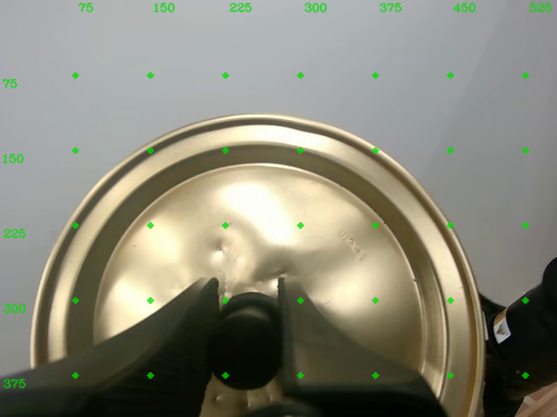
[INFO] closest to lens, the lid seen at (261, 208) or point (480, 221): The lid seen at (261, 208).
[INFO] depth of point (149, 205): 146 millimetres.
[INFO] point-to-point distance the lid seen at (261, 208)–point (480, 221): 532 millimetres.
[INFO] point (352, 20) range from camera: 397 millimetres.
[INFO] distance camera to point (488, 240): 574 millimetres.
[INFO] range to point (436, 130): 478 millimetres.
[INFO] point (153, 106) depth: 347 millimetres.
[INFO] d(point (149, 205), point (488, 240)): 592 millimetres.
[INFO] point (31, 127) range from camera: 316 millimetres.
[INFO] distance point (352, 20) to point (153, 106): 250 millimetres.
